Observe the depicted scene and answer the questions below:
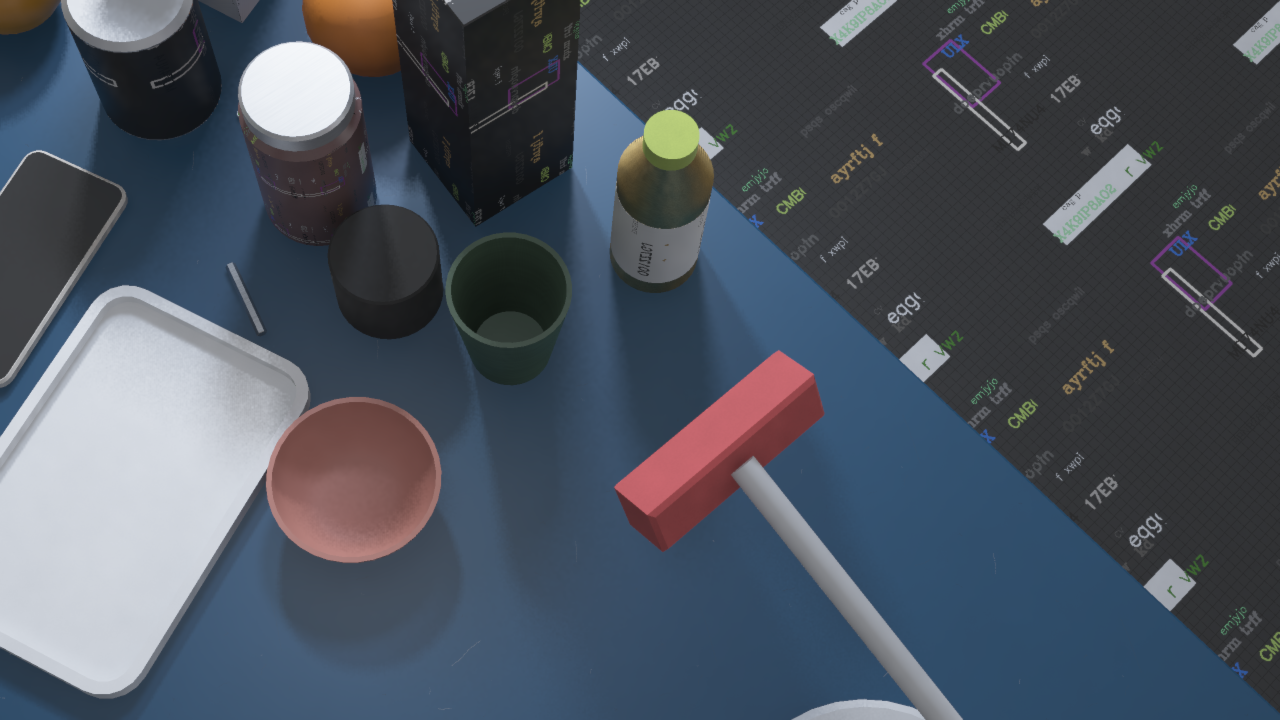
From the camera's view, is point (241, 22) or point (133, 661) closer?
point (133, 661)

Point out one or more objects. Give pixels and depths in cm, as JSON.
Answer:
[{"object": "can", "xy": [148, 63], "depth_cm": 101.7}, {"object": "cylinder", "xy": [386, 271], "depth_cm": 101.9}]

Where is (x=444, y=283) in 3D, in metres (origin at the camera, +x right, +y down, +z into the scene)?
(-0.118, -0.046, 1.076)

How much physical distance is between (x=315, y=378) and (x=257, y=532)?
98 millimetres

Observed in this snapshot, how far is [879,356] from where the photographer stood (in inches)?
42.32

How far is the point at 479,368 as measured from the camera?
1.043 m

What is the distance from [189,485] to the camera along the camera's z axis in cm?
101.7

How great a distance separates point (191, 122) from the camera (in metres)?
1.092

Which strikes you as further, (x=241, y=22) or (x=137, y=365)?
(x=241, y=22)

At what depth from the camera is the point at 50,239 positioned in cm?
106.3

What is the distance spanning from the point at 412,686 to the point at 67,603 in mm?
197

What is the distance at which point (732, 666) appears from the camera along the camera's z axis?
3.278 ft

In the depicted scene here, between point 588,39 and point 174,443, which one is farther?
point 588,39

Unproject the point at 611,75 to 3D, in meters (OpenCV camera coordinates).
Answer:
(-0.034, -0.343, 2.153)

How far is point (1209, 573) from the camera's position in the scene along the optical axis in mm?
1962

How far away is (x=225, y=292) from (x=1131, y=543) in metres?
1.225

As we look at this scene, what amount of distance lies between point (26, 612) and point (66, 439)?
0.102 meters

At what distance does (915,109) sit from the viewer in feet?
7.088
